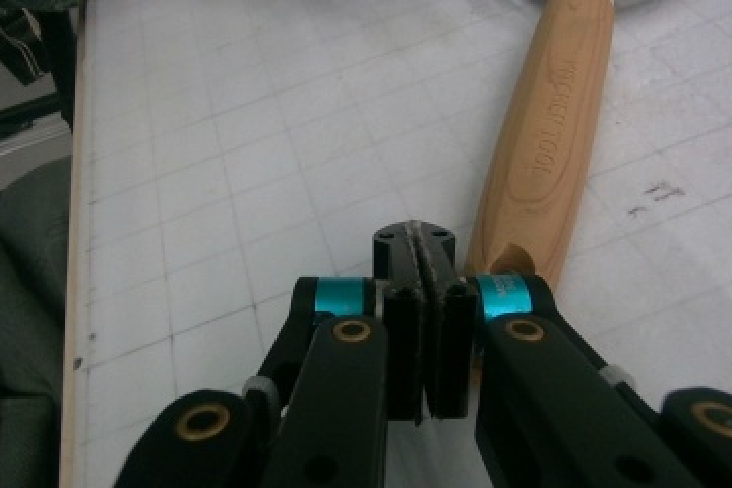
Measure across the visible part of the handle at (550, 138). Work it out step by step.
Physical span: about 2.2 cm
Edge pixels: (503, 126), (590, 148)
Span in pixels = sqrt((590 - 503)^2 + (148 - 126)^2) = 90 px
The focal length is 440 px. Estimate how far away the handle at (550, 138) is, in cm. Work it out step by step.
Distance from the camera = focal length * physical span / span in pixels = 440 * 2.2 / 90 = 10.8 cm
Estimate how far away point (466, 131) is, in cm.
13.7
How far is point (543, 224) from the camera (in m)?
0.099
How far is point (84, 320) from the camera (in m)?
0.125
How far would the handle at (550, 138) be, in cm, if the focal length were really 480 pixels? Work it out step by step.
Distance from the camera = focal length * physical span / span in pixels = 480 * 2.2 / 90 = 11.7 cm
